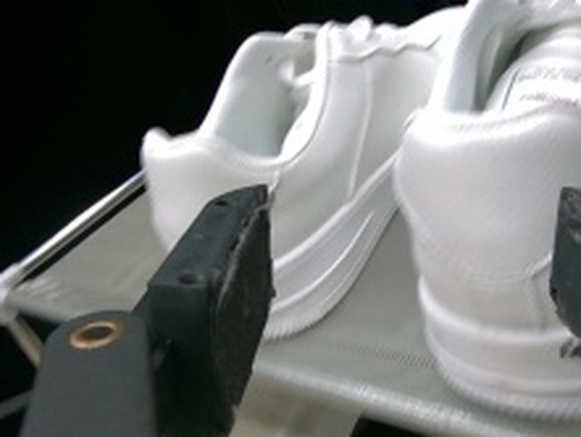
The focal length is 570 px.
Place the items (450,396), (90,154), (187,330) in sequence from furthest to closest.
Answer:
(90,154)
(450,396)
(187,330)

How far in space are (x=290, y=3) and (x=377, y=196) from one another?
148.6cm

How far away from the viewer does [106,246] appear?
40.3 cm

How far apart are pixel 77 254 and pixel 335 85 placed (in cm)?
23.8

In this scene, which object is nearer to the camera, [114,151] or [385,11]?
[114,151]

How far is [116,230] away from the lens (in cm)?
41.8

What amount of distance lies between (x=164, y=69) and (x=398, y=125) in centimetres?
141.2

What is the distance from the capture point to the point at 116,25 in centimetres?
147.9

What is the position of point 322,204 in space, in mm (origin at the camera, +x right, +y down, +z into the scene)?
(14, -7, 253)

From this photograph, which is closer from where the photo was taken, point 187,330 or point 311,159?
point 187,330

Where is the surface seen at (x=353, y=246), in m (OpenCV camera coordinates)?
(0.030, 0.013, 0.267)

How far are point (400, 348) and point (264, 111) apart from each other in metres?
0.145

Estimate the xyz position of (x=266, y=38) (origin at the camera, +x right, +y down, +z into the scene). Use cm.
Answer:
(-1.2, -9.5, 30.2)

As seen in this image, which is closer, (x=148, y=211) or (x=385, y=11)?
(x=148, y=211)

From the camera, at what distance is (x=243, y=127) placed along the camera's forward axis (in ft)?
0.959

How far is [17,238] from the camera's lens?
134.0cm

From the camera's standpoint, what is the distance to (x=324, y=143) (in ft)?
0.811

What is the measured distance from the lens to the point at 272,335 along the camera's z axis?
9.92 inches

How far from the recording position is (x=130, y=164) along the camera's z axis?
1541mm

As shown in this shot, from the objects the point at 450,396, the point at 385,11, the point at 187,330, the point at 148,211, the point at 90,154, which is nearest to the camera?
the point at 187,330

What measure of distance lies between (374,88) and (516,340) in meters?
0.137

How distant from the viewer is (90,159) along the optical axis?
4.785 feet
